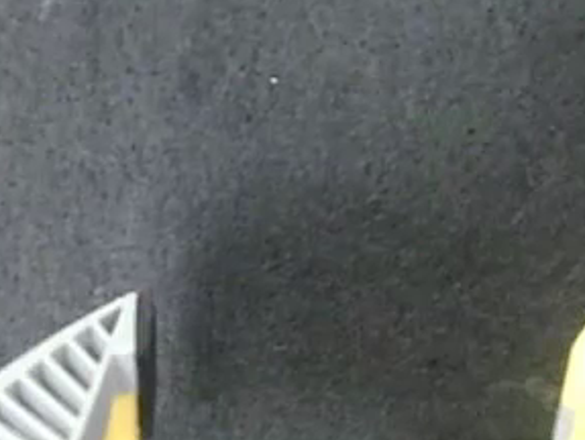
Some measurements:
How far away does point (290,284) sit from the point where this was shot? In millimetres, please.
134 mm
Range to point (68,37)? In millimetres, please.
126 mm
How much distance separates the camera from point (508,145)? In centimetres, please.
13.1 cm
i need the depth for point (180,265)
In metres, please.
0.133 m
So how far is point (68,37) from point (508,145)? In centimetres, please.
6.3 cm
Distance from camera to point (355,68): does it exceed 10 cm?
yes
